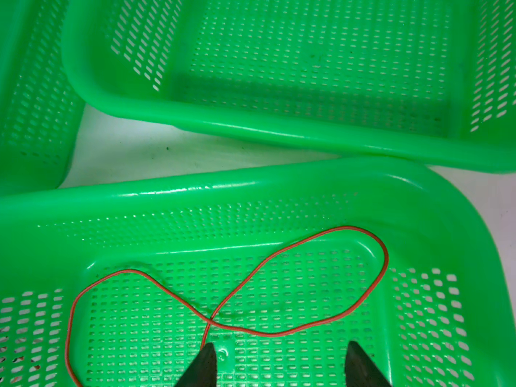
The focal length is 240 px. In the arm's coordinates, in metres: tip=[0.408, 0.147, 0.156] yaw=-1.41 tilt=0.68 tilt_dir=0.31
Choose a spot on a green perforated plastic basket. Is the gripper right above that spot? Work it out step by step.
Green perforated plastic basket: at (13, 106)
Going straight down, the gripper lands at: (291, 305)
Offset right in the picture ≈ -0.221 m
Offset up in the picture ≈ 0.153 m
Picture right, in the arm's axes = (cos(yaw), sin(yaw)) = (cos(-1.41), sin(-1.41)) = (0.160, -0.987)
Picture up, in the arm's axes = (-sin(yaw), cos(yaw)) = (0.987, 0.160)
Move = offset right * picture right + offset up * picture up = -0.221 * (0.160, -0.987) + 0.153 * (0.987, 0.160) = (0.116, 0.243) m
New position = tip + move = (0.408, 0.147) + (0.116, 0.243) = (0.524, 0.390) m
Length of the move = sqrt(0.116^2 + 0.243^2) = 0.269 m
Lined up (within 0.02 m)? 0.269 >= 0.02, so no
